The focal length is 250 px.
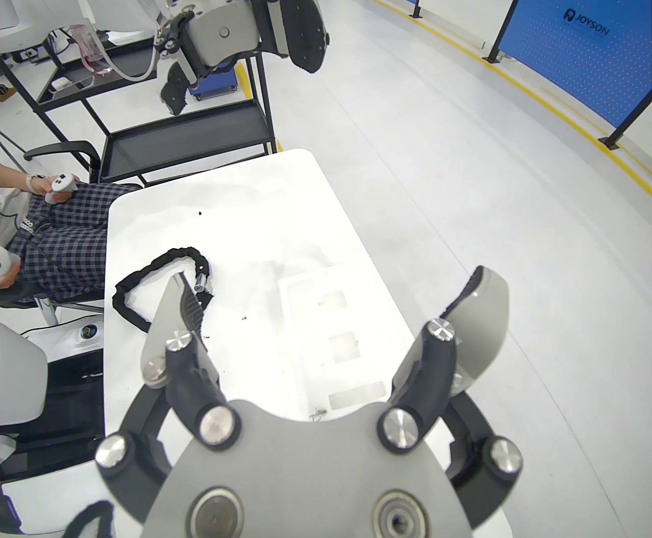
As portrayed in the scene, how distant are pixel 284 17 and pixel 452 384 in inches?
10.88

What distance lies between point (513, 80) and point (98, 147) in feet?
11.49

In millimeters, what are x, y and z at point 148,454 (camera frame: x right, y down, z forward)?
(-51, 59, 69)

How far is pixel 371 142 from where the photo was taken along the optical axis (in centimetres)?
162.7

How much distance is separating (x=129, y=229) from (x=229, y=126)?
738 millimetres

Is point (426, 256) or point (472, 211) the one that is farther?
point (472, 211)

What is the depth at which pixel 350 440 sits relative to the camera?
0.185 ft

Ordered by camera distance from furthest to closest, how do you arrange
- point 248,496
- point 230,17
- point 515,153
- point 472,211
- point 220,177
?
point 515,153
point 472,211
point 220,177
point 230,17
point 248,496

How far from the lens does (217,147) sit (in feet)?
3.42

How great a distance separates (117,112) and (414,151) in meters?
2.35

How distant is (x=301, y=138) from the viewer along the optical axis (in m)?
1.65

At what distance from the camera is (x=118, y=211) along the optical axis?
634 millimetres

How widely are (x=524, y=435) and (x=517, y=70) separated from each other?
9.899 ft

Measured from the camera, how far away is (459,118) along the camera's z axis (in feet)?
5.84

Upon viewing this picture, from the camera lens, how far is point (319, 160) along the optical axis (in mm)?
1536

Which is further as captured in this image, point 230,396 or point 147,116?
point 147,116

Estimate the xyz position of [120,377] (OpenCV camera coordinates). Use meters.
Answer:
(-0.381, 0.229, 0.449)

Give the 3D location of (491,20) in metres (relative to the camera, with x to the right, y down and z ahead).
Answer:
(1.665, -2.289, 2.078)

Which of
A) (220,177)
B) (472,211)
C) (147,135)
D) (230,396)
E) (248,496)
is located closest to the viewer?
(248,496)

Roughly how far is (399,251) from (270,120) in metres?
0.85

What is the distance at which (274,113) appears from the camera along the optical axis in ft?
5.83

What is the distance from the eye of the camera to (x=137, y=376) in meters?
0.45

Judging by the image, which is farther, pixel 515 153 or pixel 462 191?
pixel 515 153
